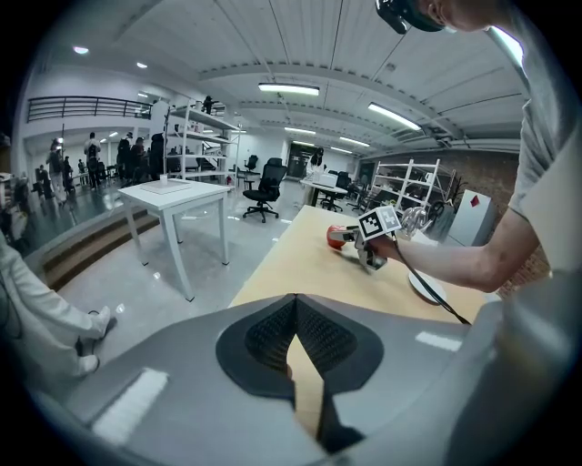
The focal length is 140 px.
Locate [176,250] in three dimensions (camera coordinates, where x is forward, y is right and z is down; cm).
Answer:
(66.8, -69.1, 12.6)

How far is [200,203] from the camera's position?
2.537 feet

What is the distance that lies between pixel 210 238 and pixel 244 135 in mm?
5887

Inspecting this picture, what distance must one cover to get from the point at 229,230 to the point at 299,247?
5.671 feet

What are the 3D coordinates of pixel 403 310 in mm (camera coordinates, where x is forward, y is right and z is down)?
(246, 262, 194)

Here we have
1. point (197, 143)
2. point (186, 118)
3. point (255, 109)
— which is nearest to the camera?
point (186, 118)

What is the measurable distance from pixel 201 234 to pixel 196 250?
0.37 m

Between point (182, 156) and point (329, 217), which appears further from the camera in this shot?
point (182, 156)

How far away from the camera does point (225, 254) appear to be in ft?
4.10

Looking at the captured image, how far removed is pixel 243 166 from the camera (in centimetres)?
576.8

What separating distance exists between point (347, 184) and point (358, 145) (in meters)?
2.79

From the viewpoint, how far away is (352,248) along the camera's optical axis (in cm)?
48.7

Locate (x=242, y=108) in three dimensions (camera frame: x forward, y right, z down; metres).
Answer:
(3.305, -1.584, -3.771)

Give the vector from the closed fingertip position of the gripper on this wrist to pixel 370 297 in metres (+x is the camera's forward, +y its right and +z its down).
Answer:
(0.173, 0.177, 0.108)

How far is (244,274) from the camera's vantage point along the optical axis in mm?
1253

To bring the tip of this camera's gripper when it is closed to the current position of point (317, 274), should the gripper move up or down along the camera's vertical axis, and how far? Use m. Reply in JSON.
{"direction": "down", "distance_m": 0.060}

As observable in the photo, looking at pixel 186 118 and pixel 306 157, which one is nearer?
pixel 186 118

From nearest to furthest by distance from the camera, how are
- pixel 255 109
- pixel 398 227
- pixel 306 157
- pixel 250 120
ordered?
pixel 398 227 → pixel 255 109 → pixel 250 120 → pixel 306 157

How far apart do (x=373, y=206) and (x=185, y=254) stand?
4.63m

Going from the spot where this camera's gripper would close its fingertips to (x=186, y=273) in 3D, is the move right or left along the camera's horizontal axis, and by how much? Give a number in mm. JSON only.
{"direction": "left", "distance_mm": 1010}

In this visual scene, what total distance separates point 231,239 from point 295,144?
17.208 feet

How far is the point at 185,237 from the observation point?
4.989 ft

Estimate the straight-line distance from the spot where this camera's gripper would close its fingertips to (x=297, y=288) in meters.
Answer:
0.19

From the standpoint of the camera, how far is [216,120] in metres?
2.24

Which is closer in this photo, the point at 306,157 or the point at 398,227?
the point at 398,227

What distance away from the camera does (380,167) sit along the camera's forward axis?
4.29 metres

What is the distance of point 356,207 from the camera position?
475.8 centimetres
